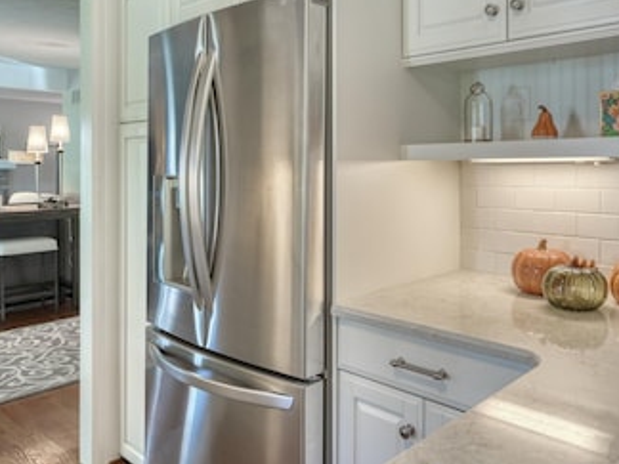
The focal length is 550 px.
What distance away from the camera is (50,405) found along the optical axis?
135 inches

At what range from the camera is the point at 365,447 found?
5.25 feet

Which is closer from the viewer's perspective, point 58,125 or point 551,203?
point 551,203

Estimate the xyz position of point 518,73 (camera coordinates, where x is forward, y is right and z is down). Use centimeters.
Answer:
(176, 72, -55)

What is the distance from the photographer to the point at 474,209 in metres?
1.97

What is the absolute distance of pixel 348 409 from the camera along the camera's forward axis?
1.65 metres

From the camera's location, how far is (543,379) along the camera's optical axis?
1.00 m

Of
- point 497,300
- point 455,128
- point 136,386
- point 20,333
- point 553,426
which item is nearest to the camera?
point 553,426

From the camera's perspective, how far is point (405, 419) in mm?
1502

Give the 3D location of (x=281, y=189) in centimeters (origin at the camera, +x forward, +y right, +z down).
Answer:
(161, -7, -12)

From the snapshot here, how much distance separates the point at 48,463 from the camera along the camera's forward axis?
9.28 ft

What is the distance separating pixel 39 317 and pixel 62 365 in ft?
4.72

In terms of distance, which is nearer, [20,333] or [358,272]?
[358,272]

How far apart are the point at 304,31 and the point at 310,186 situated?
433 mm

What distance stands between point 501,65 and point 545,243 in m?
0.63

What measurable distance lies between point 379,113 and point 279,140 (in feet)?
1.12

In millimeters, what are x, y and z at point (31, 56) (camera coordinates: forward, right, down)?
(5864, -2670, -1763)

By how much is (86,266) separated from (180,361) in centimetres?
86

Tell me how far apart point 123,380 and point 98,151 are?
3.35ft

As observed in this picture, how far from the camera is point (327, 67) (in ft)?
5.20

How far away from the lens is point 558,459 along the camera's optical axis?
73 centimetres

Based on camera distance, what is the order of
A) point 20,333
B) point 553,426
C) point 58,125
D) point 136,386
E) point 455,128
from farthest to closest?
point 58,125 > point 20,333 > point 136,386 > point 455,128 > point 553,426

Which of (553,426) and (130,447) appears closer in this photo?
(553,426)
